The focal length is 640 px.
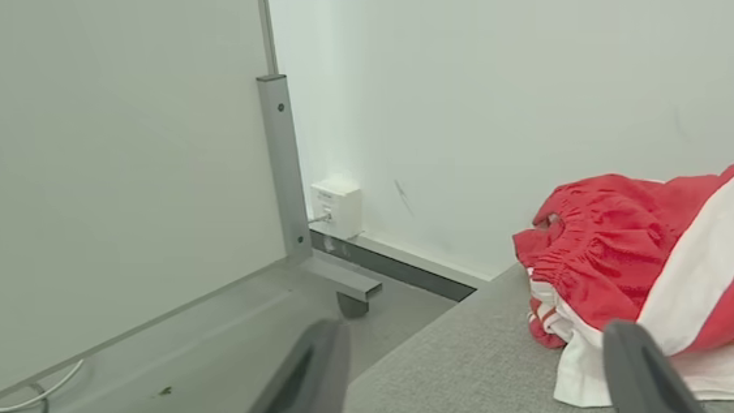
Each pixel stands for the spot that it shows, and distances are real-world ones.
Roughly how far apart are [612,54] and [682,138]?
0.423ft

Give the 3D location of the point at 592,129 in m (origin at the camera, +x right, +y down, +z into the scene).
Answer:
(0.279, -0.096, 0.785)

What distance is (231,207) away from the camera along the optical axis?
3.118ft

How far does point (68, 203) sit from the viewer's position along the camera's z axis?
2.646 ft

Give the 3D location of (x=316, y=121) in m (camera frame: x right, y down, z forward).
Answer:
(-0.080, -0.134, 1.079)

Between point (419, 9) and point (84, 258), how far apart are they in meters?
0.54

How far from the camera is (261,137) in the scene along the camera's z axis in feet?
3.15

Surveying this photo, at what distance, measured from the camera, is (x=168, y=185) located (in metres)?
0.88

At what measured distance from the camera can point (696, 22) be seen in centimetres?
67.1

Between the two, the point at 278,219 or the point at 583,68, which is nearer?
the point at 583,68

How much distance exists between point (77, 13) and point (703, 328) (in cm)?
73.0

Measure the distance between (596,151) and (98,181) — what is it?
61.0cm

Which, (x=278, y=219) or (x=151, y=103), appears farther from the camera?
(x=278, y=219)

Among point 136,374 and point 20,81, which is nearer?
point 20,81

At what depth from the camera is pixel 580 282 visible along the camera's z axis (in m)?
0.32

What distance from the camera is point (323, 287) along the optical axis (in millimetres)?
1157

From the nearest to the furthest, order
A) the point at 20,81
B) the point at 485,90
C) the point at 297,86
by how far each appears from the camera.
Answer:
the point at 20,81 < the point at 485,90 < the point at 297,86

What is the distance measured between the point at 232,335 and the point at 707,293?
0.85 metres

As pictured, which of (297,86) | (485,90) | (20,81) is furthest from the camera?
(297,86)

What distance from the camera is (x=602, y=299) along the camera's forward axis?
0.31 metres

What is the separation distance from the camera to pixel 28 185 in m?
0.77

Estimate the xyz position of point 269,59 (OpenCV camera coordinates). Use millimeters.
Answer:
(-133, -202, 941)

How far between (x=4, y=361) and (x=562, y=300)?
72.2cm
